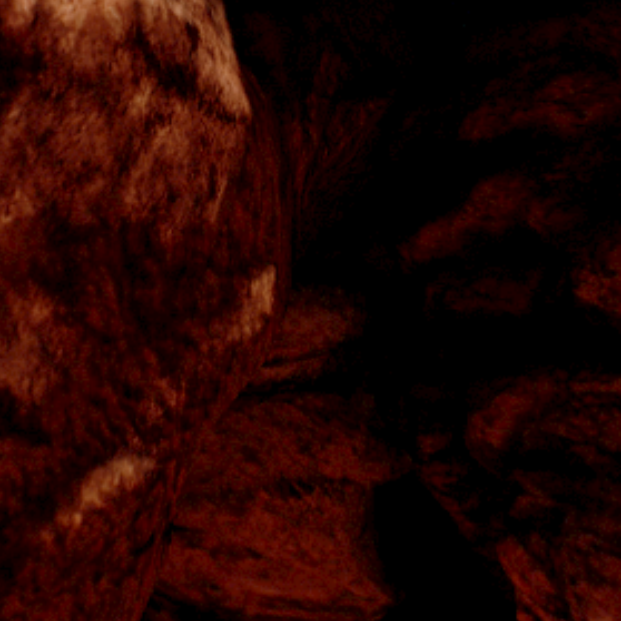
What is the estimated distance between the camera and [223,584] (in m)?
13.1

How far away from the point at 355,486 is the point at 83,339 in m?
9.00

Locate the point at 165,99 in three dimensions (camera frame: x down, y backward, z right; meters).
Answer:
(-1.64, -5.26, -1.12)

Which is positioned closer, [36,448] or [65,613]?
[36,448]

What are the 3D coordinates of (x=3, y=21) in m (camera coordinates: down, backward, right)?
(-1.74, -3.99, -1.86)

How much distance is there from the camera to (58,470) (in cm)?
520

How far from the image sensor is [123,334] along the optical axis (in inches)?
215

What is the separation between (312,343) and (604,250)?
19.3ft

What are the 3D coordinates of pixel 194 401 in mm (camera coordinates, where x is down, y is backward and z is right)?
(740, -6495, -1021)

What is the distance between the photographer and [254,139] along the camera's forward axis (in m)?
6.39

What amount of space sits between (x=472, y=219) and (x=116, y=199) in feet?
19.0

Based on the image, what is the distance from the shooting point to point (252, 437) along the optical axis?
41.8ft

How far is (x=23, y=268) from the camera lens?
447cm

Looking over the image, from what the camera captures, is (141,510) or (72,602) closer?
(72,602)

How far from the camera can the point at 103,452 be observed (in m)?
5.59

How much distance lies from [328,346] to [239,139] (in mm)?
7014

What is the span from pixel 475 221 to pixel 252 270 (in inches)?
155

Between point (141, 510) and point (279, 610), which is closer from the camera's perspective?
point (141, 510)

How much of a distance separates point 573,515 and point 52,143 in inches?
258

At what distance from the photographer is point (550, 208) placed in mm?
8566

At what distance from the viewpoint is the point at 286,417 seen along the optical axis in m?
12.9

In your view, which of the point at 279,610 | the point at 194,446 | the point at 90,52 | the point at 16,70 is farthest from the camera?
the point at 279,610

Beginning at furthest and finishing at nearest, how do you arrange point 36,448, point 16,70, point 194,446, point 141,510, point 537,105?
point 537,105
point 194,446
point 141,510
point 36,448
point 16,70
